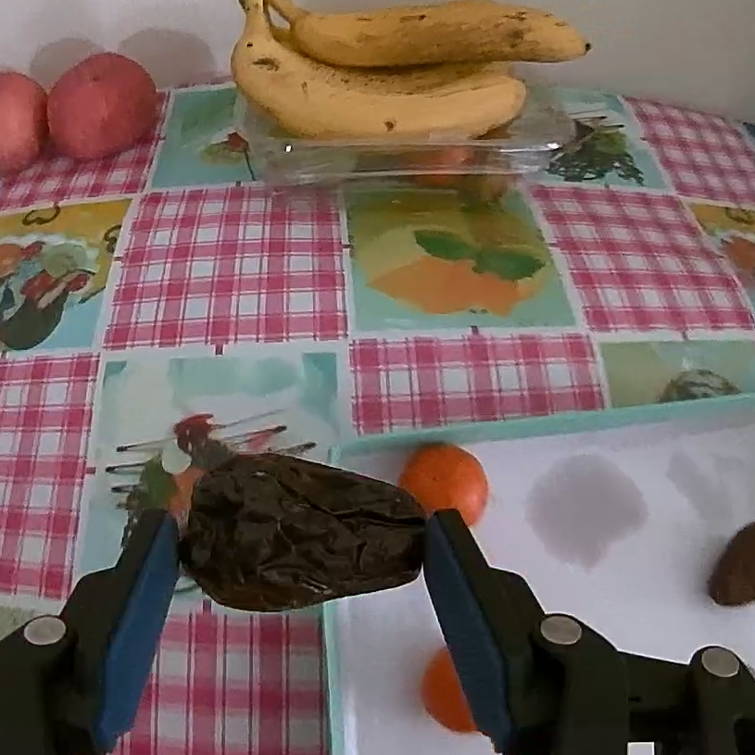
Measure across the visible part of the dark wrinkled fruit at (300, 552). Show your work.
Physical span ≈ 3.3 cm
Edges: (295, 608), (309, 461)
Span in the image = √((309 − 295)² + (608 − 461)²) = 148 px
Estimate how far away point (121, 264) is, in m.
0.308
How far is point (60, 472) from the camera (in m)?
0.251
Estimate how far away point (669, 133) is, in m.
0.354
